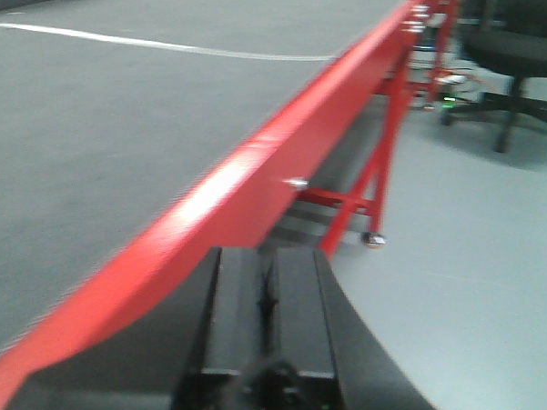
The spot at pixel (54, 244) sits 0.306 m from the camera.
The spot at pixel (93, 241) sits 0.306 m from the camera.
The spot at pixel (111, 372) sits 0.064 m from the camera.
